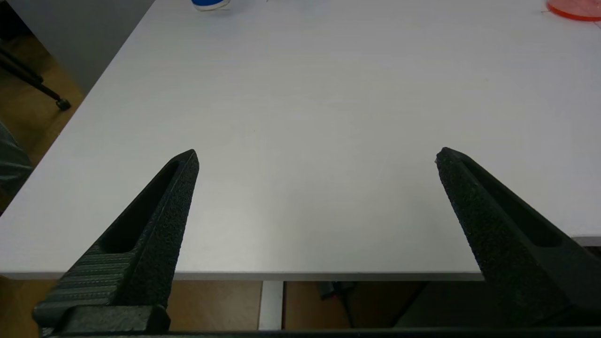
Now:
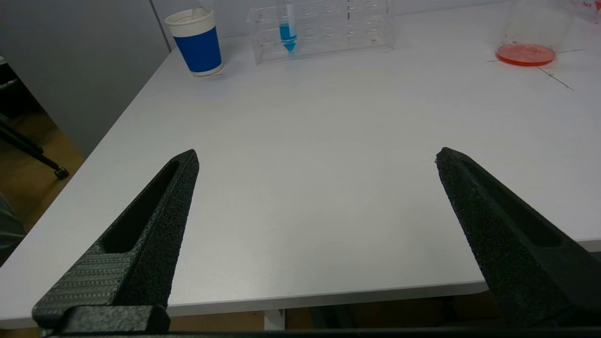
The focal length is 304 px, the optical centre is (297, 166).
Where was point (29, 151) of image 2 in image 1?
[28, 80]
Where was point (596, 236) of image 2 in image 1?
out of view
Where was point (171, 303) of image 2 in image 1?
hidden
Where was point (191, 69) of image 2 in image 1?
[194, 2]
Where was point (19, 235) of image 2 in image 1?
[26, 167]
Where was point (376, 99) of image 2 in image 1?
[401, 53]
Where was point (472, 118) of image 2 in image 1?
[508, 84]
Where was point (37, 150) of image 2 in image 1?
[36, 79]
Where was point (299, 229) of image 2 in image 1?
[307, 200]
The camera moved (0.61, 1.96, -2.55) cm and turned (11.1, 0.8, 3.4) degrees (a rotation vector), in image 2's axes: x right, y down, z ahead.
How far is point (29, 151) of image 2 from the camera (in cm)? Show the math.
Same point in image 1: (28, 80)
Lens distortion: small
With the camera's turn undone = (28, 80) rotated by (-11.1, -0.8, -3.4) degrees = (26, 156)
Shift in y = 156 - 151 = 5 px, too small to triangulate
Estimated depth ≈ 161.7 cm
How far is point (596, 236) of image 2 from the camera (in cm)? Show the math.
Same point in image 1: out of view, so can't triangulate
Estimated depth ≈ 21.9 cm
